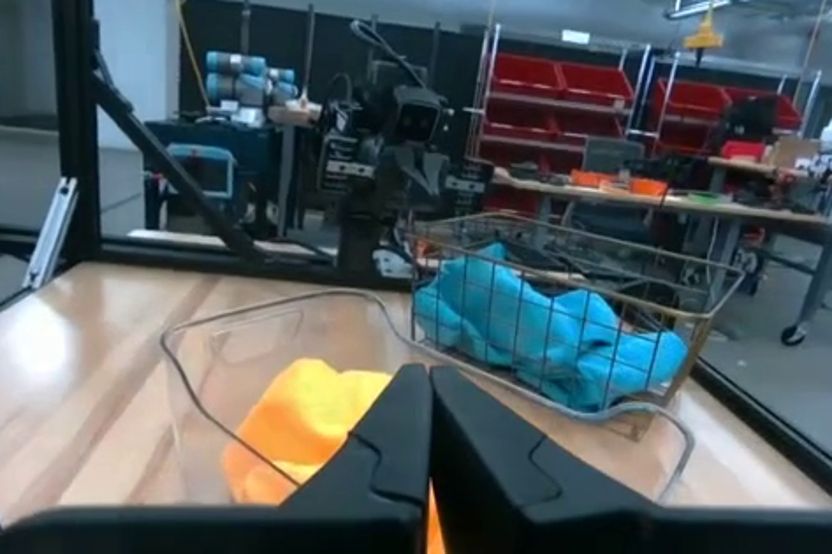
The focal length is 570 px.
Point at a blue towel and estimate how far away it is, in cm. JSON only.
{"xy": [553, 338], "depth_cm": 50.6}
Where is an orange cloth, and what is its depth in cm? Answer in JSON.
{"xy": [310, 408], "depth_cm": 31.4}
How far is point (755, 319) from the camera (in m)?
3.428
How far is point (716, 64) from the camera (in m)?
4.120
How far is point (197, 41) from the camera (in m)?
4.046
